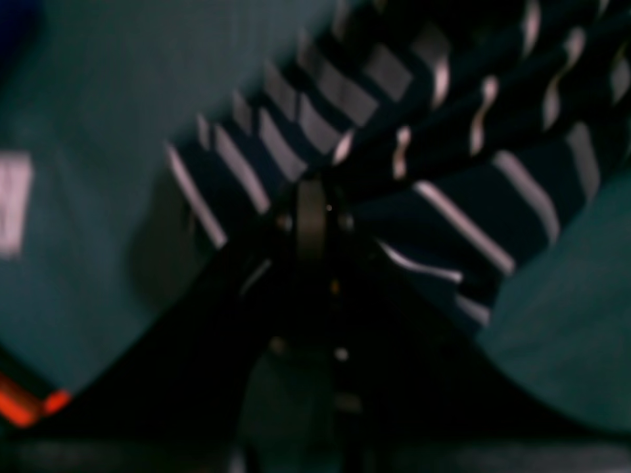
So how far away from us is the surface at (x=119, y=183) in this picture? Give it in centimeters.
24.4 centimeters

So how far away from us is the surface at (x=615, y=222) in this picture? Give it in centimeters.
17.8 centimeters

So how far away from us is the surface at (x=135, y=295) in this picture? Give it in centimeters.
23.1 centimeters

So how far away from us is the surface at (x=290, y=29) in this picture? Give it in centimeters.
23.1 centimeters

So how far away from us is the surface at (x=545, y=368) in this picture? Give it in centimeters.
17.6 centimeters

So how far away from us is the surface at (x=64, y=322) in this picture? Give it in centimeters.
23.9 centimeters

